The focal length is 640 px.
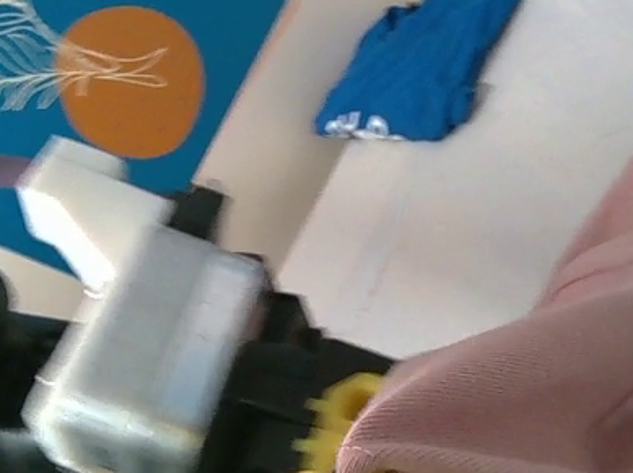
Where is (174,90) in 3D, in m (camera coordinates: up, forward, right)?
(0.163, 0.733, -0.158)

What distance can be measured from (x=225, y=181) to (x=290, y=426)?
628 millimetres

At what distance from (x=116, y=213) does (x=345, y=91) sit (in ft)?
2.108

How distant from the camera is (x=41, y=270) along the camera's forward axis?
705 millimetres

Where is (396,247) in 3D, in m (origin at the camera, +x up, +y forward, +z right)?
(-0.011, 0.591, 0.074)

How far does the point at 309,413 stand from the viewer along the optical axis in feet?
0.538

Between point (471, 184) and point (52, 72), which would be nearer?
point (471, 184)

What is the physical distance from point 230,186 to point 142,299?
0.669 m

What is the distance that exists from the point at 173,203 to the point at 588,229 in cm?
32.3

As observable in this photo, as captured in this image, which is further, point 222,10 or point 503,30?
point 222,10

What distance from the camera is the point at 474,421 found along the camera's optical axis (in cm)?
11.0

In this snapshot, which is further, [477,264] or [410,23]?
[410,23]

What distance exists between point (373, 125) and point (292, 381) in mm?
533

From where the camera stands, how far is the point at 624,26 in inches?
18.70

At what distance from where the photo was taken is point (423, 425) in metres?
0.103

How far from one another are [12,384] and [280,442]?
0.093m

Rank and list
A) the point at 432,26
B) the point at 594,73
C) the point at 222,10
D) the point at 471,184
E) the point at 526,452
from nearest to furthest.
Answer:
the point at 526,452
the point at 594,73
the point at 471,184
the point at 432,26
the point at 222,10

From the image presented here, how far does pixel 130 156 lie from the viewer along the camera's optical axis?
725 millimetres

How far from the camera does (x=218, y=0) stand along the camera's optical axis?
28.96 inches

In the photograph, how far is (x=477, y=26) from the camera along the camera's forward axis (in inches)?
23.53

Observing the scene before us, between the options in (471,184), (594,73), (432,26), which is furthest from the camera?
(432,26)

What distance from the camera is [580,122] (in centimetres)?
46.8

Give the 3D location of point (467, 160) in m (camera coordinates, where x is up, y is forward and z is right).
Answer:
(0.066, 0.561, 0.133)
